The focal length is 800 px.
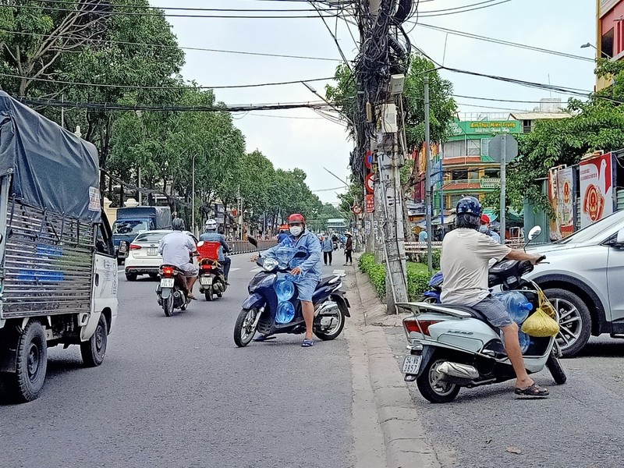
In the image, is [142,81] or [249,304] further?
[142,81]

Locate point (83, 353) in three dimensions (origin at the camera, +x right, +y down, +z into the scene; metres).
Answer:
(-2.55, 1.33, 8.94)

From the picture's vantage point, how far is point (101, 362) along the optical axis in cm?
925

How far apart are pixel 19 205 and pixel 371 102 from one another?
28.5ft

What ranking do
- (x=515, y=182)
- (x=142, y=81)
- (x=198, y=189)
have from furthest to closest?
1. (x=198, y=189)
2. (x=142, y=81)
3. (x=515, y=182)

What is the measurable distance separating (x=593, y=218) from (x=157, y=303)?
36.1 feet

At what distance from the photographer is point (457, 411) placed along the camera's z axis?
6.50 meters

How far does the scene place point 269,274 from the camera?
10.6 metres

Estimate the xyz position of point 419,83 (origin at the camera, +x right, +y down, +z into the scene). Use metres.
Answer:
(4.07, -5.73, 30.53)

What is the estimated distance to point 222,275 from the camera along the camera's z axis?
1778 centimetres

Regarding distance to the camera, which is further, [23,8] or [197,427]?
[23,8]

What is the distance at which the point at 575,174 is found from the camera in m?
21.8

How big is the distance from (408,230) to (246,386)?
77.9 feet

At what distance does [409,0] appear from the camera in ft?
43.1

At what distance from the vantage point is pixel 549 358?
7.11m

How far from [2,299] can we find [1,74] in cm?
2527

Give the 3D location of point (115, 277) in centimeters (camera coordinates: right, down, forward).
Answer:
(-238, 52, 974)

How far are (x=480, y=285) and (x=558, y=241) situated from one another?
3794 millimetres

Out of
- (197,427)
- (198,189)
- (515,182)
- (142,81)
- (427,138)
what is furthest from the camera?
(198,189)

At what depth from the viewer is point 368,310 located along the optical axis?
1585 centimetres

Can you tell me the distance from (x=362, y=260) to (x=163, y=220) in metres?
12.8

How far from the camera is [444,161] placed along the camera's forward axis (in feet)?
199

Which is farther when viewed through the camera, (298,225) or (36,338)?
(298,225)
